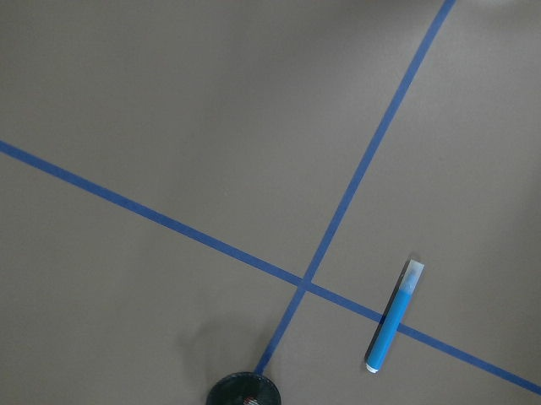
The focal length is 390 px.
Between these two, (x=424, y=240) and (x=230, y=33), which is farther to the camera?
(x=424, y=240)

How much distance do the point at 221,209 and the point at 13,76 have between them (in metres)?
0.229

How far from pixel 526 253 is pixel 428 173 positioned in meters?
0.156

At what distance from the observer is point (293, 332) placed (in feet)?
1.404

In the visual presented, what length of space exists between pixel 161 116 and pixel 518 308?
0.456 m

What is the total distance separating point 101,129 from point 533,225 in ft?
1.571

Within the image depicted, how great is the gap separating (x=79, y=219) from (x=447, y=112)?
1.296ft

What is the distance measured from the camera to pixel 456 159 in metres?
0.426

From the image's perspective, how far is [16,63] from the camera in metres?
0.362

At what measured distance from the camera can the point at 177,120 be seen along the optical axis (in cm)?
38.6

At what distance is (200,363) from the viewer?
0.420 meters

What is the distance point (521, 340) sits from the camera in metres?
0.464

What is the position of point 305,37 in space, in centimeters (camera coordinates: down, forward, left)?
(-16.6, 39.0, -3.5)

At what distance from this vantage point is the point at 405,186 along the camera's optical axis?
0.422m

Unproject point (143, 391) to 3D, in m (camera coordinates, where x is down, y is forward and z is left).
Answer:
(0.199, 0.416, 0.135)

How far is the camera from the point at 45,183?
37.8 cm

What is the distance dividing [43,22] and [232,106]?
0.189m

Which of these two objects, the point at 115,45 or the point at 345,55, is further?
the point at 345,55

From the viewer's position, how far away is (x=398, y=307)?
427mm

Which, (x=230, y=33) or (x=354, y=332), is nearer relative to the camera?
(x=230, y=33)

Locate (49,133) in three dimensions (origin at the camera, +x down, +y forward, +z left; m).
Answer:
(-0.067, 0.373, 0.210)
